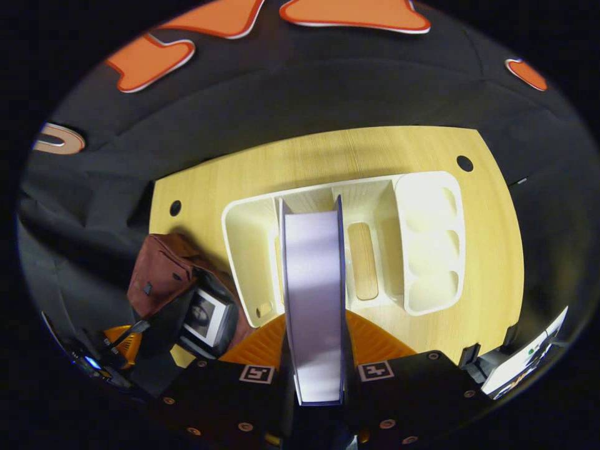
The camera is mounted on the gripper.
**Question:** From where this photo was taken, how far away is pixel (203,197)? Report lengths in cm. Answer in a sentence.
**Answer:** Pixel (203,197) appears at a camera distance of 52.8cm.

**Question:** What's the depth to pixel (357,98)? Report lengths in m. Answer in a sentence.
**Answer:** From where the picture was taken, pixel (357,98) is about 0.269m away.

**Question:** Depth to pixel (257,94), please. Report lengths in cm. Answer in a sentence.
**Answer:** Pixel (257,94) appears at a camera distance of 24.0cm.

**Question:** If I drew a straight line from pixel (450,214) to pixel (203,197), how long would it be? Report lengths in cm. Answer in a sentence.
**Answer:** Going straight from pixel (450,214) to pixel (203,197) covers 57.7cm.

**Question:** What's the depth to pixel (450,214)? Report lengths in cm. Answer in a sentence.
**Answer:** The camera is separated from pixel (450,214) by 21.5cm.

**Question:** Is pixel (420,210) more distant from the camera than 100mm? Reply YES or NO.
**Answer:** YES.

